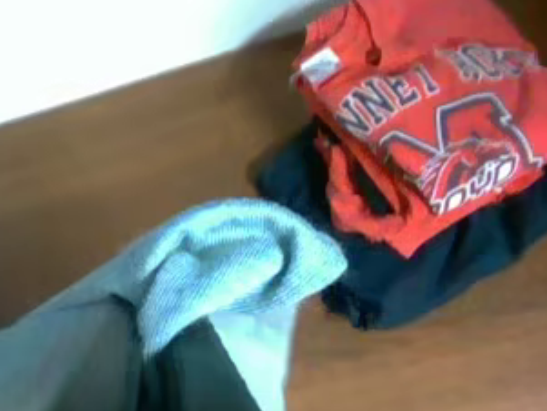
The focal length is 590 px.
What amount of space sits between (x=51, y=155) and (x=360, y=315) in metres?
0.433

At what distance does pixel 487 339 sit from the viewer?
23.93 inches

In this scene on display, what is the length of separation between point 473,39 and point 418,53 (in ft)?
0.180

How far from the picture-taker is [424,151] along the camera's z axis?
531 millimetres

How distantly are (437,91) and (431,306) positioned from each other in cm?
19.4

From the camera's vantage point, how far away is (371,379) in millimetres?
595

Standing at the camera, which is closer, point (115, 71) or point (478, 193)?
point (478, 193)

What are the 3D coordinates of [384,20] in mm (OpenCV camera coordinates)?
(104, -180, 596)

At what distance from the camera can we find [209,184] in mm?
704

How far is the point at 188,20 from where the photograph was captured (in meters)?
0.719

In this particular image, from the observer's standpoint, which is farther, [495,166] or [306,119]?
[306,119]

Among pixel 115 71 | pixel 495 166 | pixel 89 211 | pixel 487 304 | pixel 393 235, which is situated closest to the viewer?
pixel 495 166

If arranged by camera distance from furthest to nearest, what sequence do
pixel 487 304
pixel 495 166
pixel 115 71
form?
pixel 115 71 → pixel 487 304 → pixel 495 166

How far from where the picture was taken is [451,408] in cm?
58.1

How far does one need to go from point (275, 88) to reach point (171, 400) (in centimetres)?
71.4

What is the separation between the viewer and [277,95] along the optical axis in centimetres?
75.7

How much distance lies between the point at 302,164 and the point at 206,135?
0.462 feet

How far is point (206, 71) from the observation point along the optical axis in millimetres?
782

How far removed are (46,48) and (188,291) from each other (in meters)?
0.684

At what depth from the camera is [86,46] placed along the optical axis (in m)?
0.699

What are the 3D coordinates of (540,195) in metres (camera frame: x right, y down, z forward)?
(0.245, -0.011, 0.617)

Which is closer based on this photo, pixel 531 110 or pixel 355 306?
pixel 531 110

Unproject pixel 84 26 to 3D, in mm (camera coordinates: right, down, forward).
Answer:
(-225, -215, 670)
